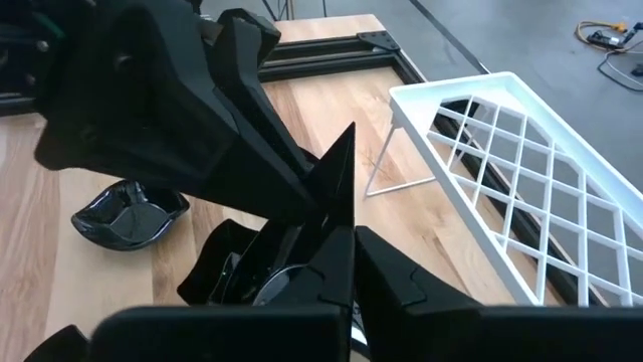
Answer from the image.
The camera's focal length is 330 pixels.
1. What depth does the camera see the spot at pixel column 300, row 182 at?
0.112 meters
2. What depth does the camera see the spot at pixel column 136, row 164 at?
0.104 meters
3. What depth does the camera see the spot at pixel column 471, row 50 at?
2.286 meters
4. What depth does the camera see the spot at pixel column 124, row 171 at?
0.107 meters
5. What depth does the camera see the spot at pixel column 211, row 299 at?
0.294 meters
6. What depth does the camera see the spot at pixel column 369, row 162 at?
0.423 meters
